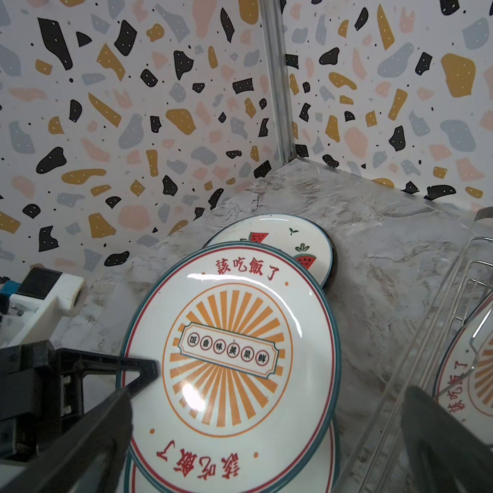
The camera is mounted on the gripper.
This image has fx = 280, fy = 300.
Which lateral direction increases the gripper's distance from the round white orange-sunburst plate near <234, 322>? right
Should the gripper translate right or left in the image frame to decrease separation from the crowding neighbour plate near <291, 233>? right
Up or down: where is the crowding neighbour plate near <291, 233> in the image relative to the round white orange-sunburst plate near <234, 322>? up
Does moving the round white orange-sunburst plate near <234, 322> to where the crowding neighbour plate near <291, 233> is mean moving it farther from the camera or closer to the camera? farther
